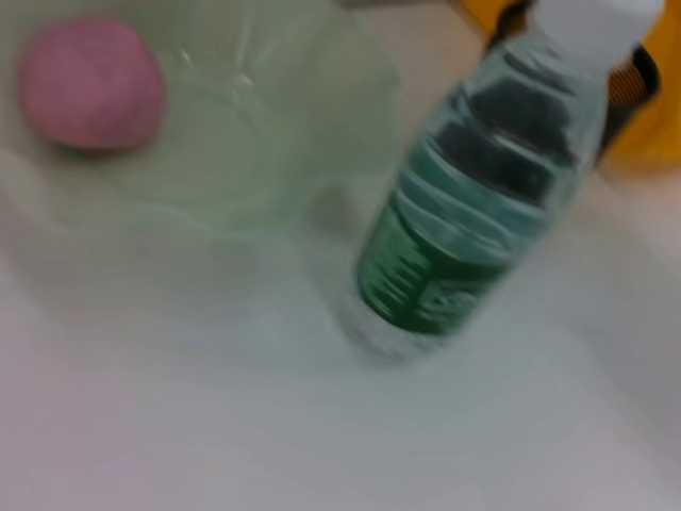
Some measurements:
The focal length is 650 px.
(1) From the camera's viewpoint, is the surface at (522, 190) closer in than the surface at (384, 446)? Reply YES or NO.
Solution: YES
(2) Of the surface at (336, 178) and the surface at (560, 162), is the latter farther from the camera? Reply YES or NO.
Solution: NO
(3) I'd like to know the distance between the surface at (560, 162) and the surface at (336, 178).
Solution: Around 6.3 inches.
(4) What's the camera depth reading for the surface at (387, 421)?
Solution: Roughly 10.9 inches.
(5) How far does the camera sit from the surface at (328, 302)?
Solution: I'd say 12.1 inches.
